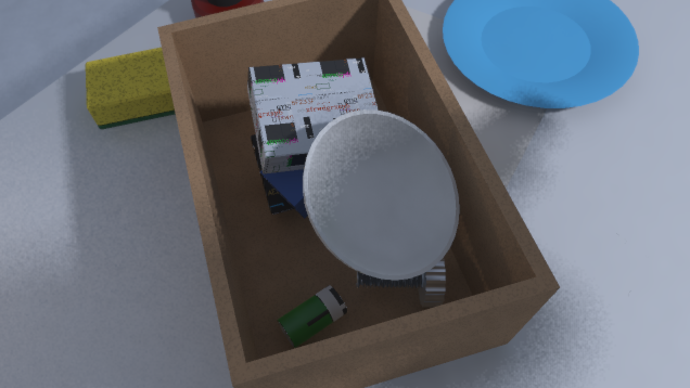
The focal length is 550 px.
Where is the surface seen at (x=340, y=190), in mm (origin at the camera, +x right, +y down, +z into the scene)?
(-4, -3, 392)

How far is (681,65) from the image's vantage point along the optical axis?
0.592m

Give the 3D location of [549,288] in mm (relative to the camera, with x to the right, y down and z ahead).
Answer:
(121, 56, 335)

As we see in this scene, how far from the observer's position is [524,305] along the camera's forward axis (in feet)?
1.137

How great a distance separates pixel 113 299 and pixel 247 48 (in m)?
0.247

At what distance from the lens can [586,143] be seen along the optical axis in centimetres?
54.1

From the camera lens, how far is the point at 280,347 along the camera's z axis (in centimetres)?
43.1

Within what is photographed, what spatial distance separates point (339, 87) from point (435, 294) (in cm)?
17.2

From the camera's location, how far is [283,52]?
19.88 inches

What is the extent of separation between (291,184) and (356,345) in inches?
5.81

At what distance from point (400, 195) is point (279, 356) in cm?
15.8

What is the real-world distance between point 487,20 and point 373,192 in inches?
12.37

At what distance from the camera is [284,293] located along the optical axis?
1.492ft

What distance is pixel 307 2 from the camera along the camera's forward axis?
0.467 meters

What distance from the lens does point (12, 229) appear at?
0.489 metres

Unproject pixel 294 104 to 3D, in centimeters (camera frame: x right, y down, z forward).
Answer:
(-3.8, -6.6, 40.8)

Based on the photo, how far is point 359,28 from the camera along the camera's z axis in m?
0.511

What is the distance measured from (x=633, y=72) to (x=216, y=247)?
1.478 feet
